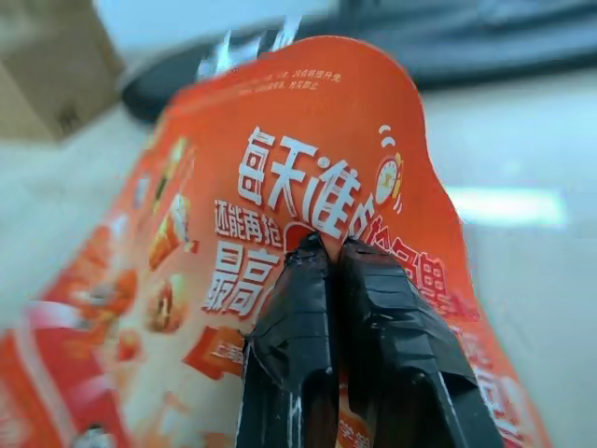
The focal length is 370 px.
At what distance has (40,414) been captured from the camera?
121mm

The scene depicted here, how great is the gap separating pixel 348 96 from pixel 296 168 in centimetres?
2.5

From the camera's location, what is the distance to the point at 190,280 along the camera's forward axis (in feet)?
0.404

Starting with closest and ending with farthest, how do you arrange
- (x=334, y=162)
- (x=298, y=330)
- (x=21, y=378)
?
1. (x=298, y=330)
2. (x=334, y=162)
3. (x=21, y=378)

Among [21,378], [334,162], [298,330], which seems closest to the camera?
[298,330]

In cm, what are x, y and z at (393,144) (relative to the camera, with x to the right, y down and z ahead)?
(2.8, -2.3, 10.5)

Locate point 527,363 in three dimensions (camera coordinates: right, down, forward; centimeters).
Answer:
(7.2, 4.3, 11.2)

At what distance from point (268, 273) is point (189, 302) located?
0.030m

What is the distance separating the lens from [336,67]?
4.15 inches

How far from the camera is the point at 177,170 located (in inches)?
5.42

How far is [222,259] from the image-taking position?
119 mm

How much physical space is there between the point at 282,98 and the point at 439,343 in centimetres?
8.1

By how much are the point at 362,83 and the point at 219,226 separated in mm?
61

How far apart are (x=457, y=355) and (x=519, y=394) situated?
6.4cm

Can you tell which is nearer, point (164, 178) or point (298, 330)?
point (298, 330)

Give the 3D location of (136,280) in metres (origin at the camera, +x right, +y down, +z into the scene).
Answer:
(-0.062, 0.022, 0.145)

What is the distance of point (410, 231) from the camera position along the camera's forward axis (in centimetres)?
11.4

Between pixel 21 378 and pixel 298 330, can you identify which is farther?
pixel 21 378

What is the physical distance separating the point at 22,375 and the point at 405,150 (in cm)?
15.3

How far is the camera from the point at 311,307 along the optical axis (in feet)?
0.212

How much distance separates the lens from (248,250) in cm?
11.6

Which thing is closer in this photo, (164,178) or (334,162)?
(334,162)

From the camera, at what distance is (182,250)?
0.128 meters
